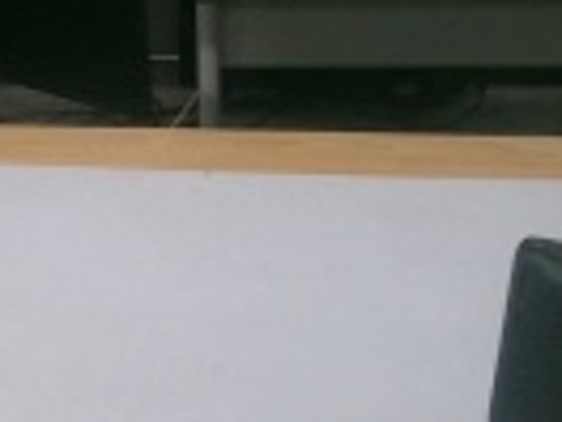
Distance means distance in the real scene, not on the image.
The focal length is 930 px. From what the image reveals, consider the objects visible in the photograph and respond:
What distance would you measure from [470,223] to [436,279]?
52mm

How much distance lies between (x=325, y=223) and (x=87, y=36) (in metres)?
1.951

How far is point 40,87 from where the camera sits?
2388 millimetres

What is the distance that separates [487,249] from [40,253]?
0.192 metres

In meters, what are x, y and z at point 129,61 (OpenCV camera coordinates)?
(-0.373, -0.369, 2.279)

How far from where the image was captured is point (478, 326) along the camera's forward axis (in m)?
0.375

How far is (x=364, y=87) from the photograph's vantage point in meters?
2.401

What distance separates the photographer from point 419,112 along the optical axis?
2323mm

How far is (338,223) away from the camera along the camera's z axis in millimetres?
444

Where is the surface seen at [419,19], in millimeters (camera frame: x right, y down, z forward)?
(248, -367, 1909)

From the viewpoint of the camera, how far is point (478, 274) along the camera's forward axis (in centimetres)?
40.8

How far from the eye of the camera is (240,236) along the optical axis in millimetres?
431

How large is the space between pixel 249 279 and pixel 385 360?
0.072 meters

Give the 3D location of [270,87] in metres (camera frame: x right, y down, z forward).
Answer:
(-0.036, -0.296, 2.291)

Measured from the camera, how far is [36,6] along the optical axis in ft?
7.476

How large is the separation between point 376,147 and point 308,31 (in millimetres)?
1419

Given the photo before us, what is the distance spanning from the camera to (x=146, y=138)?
1.886 feet
